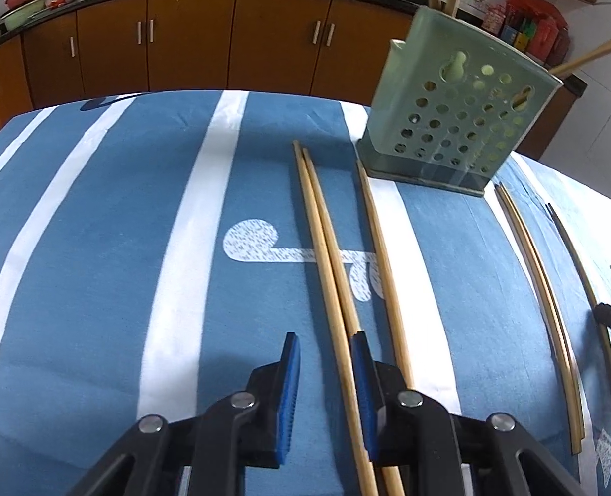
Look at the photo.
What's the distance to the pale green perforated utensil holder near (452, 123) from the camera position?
about 197 mm

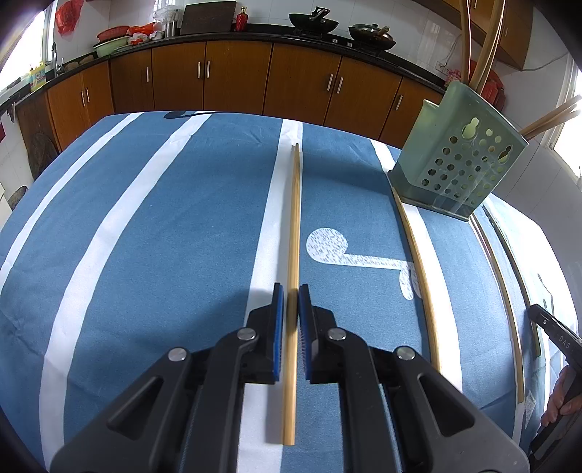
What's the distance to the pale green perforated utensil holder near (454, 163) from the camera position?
about 171 mm

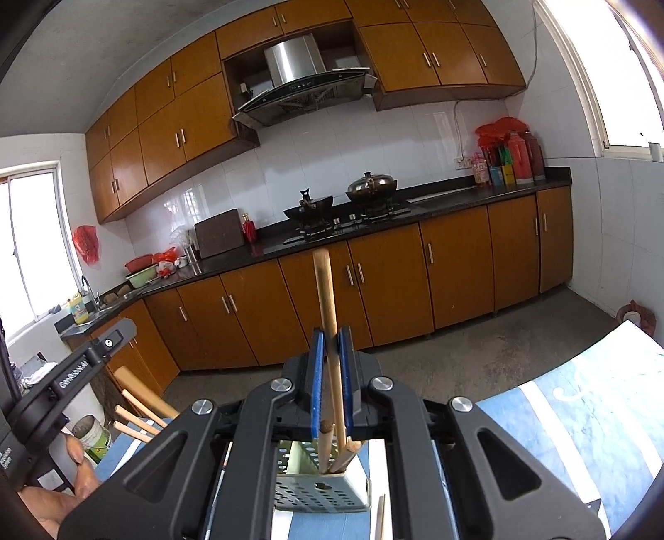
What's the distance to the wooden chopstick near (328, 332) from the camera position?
about 116 mm

